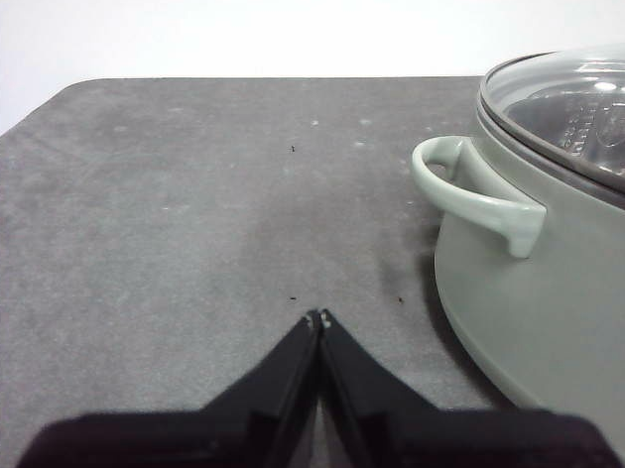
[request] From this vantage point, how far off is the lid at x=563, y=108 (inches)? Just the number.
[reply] 11.1
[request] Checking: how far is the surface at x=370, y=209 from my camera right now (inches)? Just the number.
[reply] 16.0
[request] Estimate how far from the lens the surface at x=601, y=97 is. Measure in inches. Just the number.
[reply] 11.2
